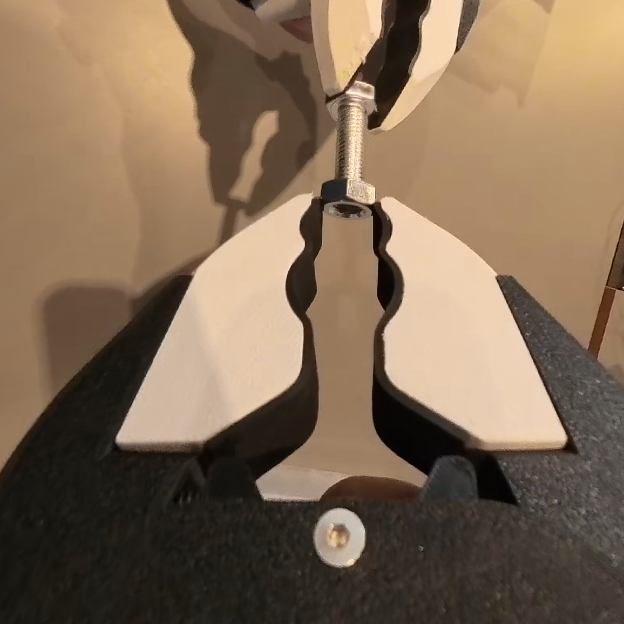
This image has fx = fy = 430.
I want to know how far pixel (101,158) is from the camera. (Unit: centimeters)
Maybe 27 cm.
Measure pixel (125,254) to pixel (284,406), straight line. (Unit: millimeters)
I get 256 mm.
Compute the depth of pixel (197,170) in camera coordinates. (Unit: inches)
It's roughly 11 in from the lens.
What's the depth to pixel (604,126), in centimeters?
Its depth is about 40 cm.
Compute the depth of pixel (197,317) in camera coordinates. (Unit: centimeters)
The camera is 9 cm from pixel (197,317).
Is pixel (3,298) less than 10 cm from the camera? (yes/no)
no
